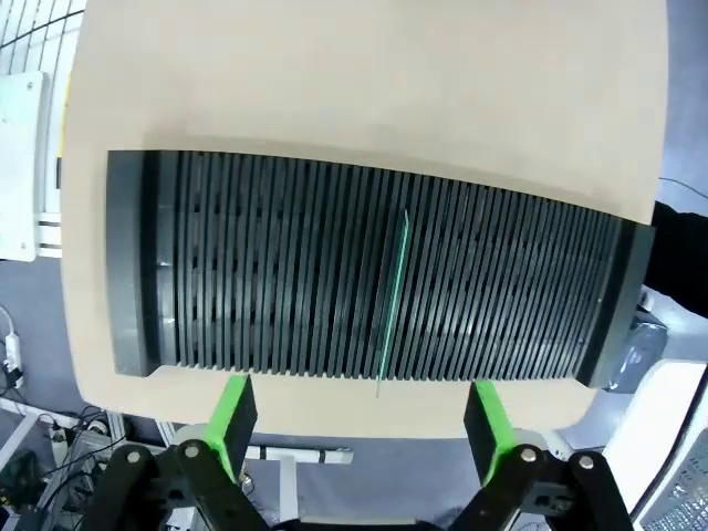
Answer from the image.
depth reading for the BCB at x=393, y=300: 31.8 centimetres
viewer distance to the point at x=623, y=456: 49.6 centimetres
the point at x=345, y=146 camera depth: 30.2 centimetres
